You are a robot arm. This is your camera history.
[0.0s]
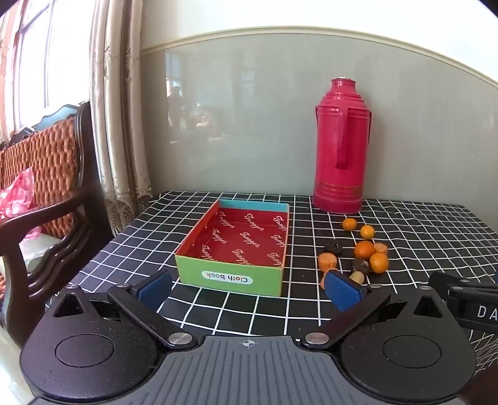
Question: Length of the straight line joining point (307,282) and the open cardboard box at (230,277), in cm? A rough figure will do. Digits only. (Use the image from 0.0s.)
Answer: 13

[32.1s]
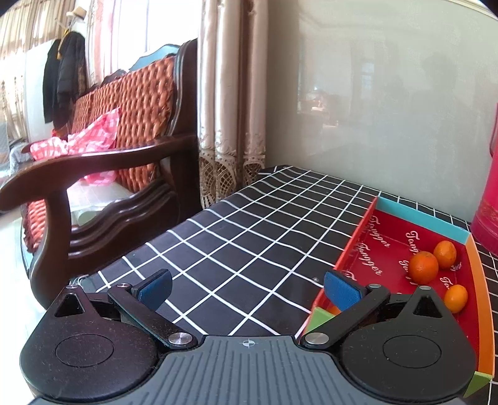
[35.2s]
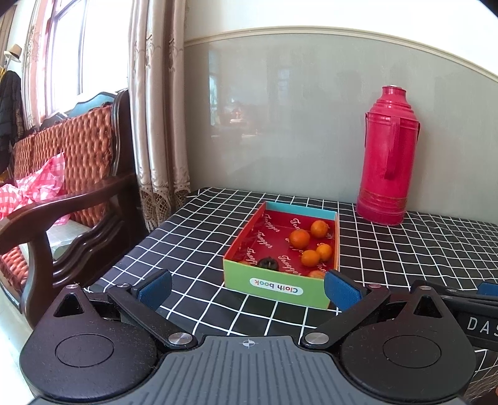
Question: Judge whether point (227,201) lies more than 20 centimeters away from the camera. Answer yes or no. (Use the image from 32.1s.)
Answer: Yes.

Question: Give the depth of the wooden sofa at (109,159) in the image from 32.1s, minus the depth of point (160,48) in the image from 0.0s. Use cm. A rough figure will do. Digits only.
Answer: -18

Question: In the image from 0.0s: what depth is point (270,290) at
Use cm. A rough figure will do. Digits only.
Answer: 33

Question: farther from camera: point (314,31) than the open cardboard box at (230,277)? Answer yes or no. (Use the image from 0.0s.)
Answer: Yes.

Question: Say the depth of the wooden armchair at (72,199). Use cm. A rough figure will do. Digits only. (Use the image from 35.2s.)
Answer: 50

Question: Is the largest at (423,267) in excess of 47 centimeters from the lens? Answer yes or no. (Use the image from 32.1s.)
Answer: No.

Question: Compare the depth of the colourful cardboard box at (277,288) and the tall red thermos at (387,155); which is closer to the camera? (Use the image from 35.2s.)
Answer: colourful cardboard box

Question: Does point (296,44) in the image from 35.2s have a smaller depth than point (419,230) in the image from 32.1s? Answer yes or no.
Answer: No.

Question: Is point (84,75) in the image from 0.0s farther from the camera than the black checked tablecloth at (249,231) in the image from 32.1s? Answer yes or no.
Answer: Yes.

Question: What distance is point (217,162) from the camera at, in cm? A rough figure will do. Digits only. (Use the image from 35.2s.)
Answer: 78

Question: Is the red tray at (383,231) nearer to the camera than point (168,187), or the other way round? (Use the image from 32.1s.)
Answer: red tray at (383,231)

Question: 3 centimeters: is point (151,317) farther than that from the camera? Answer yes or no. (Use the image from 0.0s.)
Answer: Yes.

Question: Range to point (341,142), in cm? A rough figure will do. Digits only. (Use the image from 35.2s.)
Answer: 63

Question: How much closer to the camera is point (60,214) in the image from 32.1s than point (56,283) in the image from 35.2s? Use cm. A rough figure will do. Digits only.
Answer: 9

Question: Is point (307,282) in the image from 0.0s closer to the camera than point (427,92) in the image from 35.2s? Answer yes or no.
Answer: Yes.

